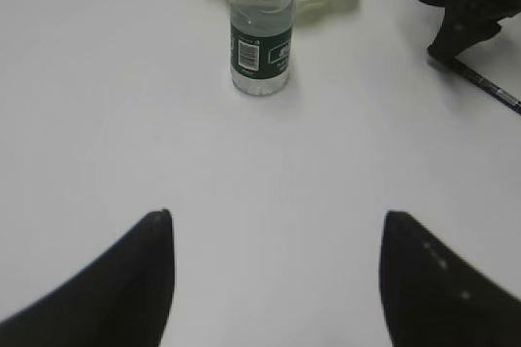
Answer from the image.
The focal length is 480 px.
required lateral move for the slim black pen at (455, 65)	right
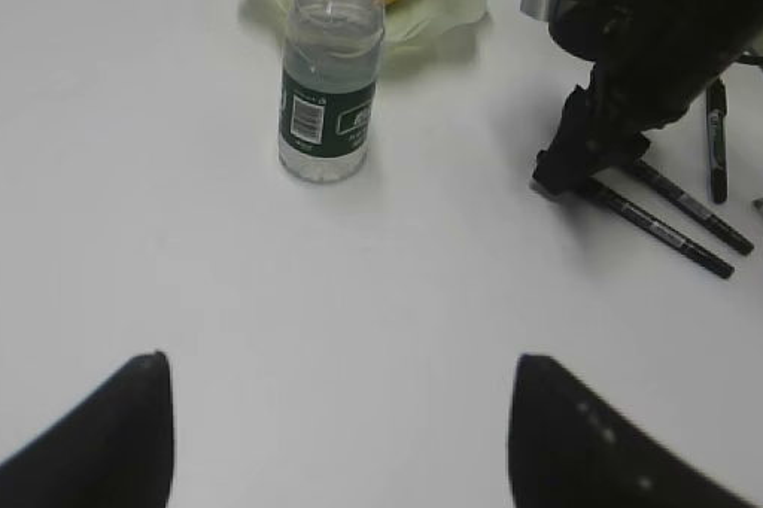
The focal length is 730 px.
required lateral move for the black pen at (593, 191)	right
